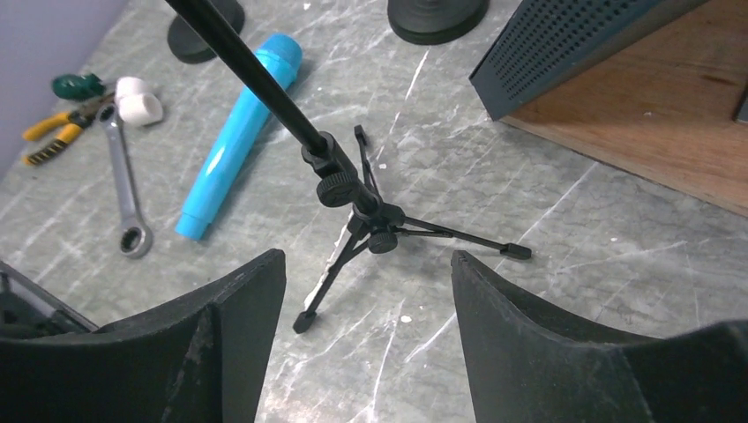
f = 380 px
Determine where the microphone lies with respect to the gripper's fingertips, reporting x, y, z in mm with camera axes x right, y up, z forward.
(-100, 182, 248)
